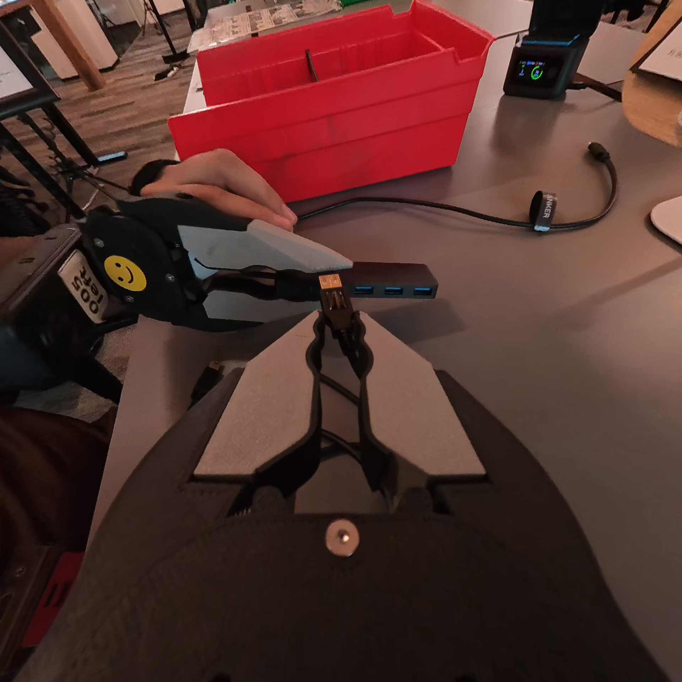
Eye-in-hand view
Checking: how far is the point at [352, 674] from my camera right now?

0.037 meters

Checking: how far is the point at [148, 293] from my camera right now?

0.191 meters

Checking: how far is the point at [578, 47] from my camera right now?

0.334 meters

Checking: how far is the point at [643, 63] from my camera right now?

0.185 meters

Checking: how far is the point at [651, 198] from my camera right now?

0.257 meters

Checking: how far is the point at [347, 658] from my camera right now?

0.038 meters

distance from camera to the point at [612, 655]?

0.040 meters

